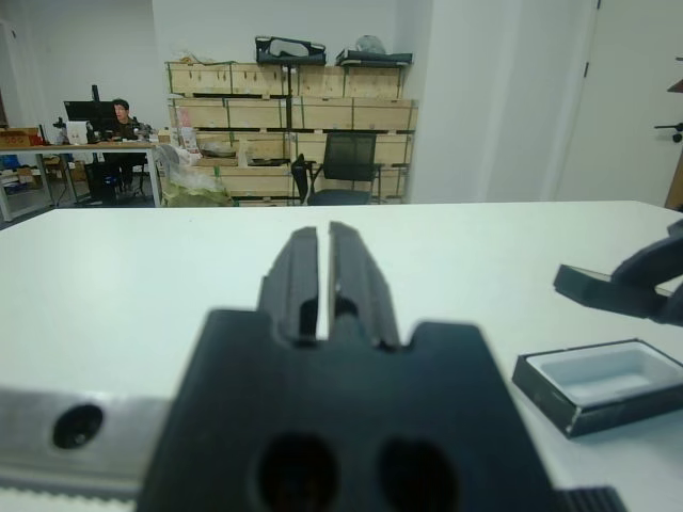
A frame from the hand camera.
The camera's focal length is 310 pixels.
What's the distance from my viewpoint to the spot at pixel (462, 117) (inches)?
That's 93.7 inches.

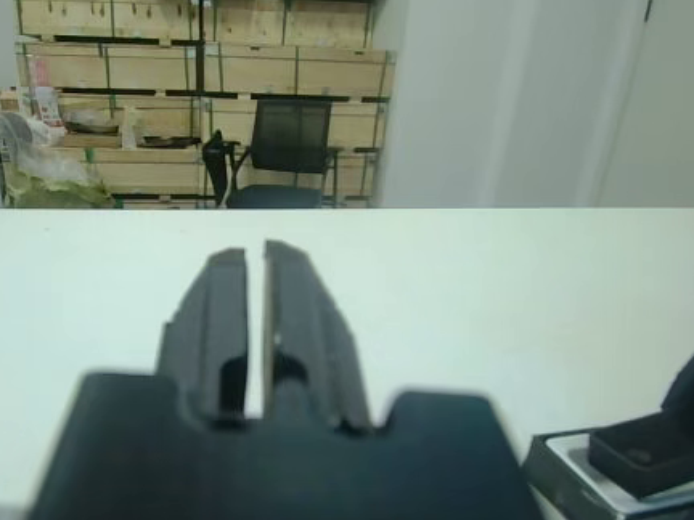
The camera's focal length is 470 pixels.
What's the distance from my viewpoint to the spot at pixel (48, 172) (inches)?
That's 70.8 inches.

